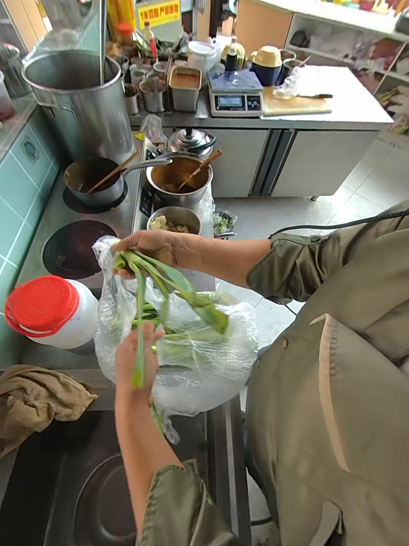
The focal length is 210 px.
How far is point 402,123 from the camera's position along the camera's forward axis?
1878mm

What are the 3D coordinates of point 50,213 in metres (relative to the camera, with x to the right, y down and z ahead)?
(-0.573, -0.219, 0.792)

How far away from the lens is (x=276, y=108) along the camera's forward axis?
135.4 cm

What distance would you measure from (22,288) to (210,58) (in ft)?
5.83

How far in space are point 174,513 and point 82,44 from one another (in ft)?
5.76

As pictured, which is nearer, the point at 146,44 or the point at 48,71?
the point at 48,71

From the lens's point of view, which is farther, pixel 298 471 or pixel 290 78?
pixel 290 78

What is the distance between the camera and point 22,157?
696mm

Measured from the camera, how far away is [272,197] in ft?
6.34

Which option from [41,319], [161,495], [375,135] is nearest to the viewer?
[161,495]

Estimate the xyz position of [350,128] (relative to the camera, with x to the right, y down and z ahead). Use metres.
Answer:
(0.900, -0.896, 1.318)

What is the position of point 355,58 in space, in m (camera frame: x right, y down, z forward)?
(1.166, -1.651, 1.643)

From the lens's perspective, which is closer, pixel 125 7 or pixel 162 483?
pixel 162 483

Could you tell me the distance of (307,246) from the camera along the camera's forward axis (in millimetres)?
327

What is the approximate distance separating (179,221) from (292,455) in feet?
2.91

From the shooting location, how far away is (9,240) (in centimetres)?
65.6

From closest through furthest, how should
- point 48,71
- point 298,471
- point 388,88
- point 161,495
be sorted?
point 298,471 → point 161,495 → point 48,71 → point 388,88

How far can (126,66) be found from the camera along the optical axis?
4.631ft

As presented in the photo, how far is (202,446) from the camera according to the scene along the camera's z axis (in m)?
0.74

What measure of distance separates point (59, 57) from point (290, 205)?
181.2cm

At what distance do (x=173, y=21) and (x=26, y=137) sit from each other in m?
2.03

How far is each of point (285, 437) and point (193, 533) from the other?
14.2 centimetres

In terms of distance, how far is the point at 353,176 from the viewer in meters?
2.04
